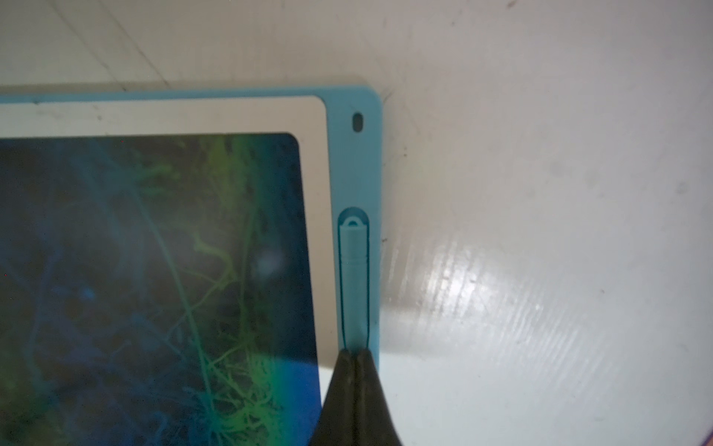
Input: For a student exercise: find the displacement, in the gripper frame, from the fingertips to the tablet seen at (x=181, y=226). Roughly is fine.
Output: Should be 6 cm to the left, 5 cm up and 1 cm forward.
